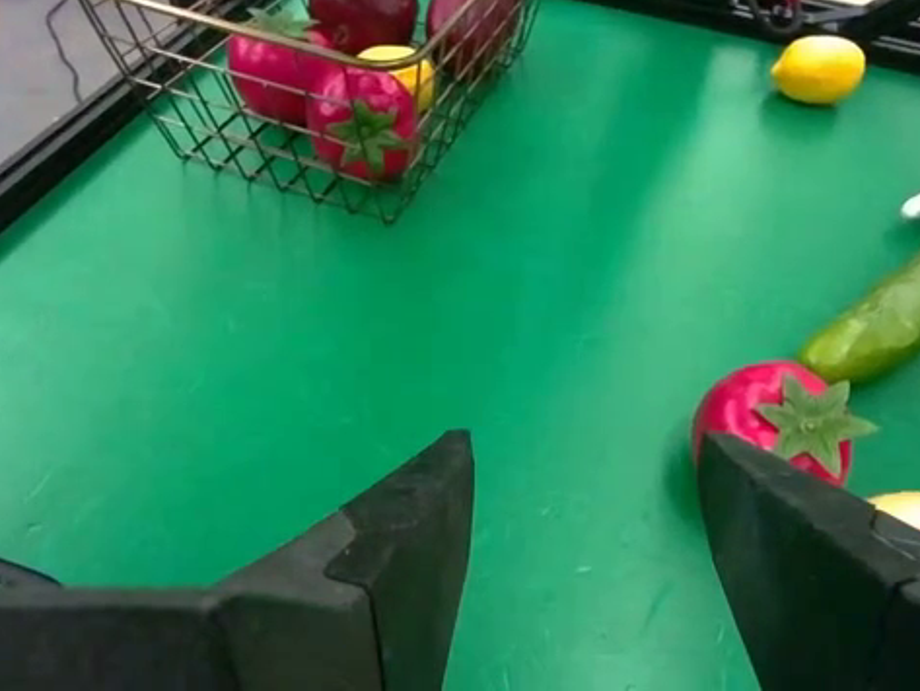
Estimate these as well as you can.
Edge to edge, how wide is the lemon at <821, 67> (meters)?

0.069 meters

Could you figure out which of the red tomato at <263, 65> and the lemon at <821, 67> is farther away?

the lemon

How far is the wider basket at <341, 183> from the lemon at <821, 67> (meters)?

0.377 meters

